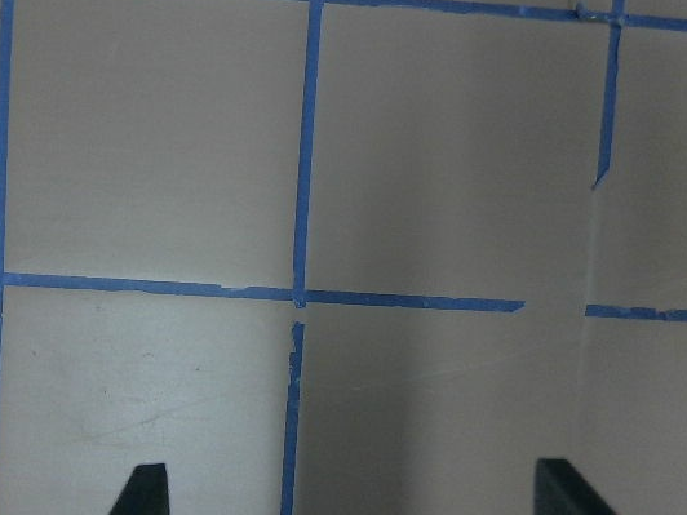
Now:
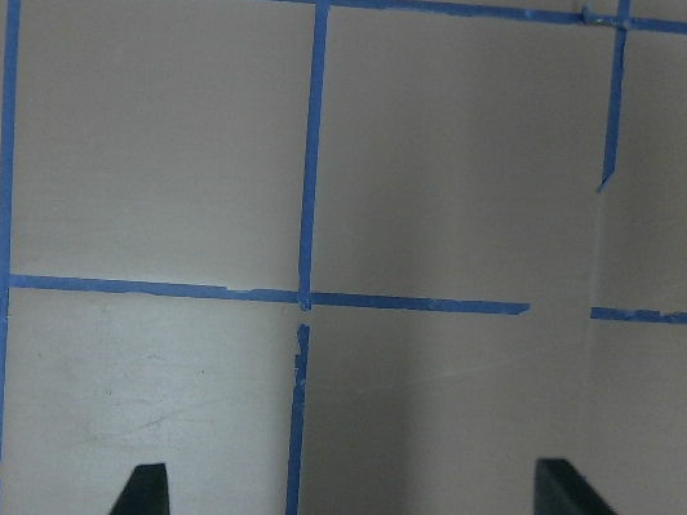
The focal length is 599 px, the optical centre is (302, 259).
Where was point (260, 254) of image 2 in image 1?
[254, 252]
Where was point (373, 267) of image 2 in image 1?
[368, 265]
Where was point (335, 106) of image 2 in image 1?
[329, 104]
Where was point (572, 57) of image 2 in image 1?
[567, 54]
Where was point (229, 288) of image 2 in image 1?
[223, 286]
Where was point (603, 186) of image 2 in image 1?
[598, 183]
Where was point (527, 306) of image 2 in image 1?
[522, 304]
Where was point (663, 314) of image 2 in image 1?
[658, 311]
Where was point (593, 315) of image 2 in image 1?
[588, 312]
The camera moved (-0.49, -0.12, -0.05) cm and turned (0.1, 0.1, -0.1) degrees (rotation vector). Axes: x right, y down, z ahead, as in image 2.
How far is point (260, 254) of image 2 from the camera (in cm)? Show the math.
Same point in image 1: (254, 252)
Lens distortion: small
Corrected for the turn = (254, 252) rotated by (-0.1, -0.1, 0.1) degrees = (253, 253)
Shift in x = 253 - 260 = -7 px, too small to triangulate
Estimated depth ≈ 47.9 cm
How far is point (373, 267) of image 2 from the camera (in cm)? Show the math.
Same point in image 1: (368, 265)
Lens distortion: small
Corrected for the turn = (368, 265) rotated by (-0.1, -0.1, 0.1) degrees = (367, 266)
Shift in x = 367 - 373 = -6 px, too small to triangulate
Estimated depth ≈ 48.3 cm
